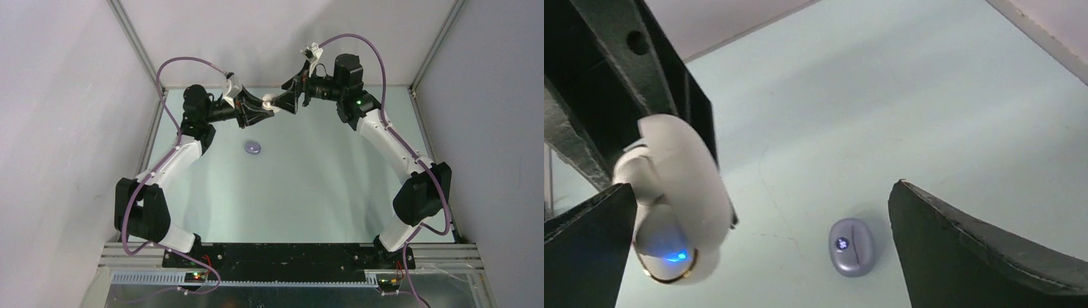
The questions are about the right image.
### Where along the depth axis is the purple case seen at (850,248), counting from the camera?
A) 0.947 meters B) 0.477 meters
B)

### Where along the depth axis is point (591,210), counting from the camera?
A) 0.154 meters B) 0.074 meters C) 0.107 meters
C)

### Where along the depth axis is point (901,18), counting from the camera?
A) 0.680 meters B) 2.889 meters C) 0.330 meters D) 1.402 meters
A)

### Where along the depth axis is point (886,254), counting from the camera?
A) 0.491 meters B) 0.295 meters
A)

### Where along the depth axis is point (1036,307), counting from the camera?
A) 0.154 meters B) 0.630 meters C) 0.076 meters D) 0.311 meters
C)

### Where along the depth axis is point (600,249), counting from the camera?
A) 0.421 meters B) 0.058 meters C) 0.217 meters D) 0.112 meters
D)

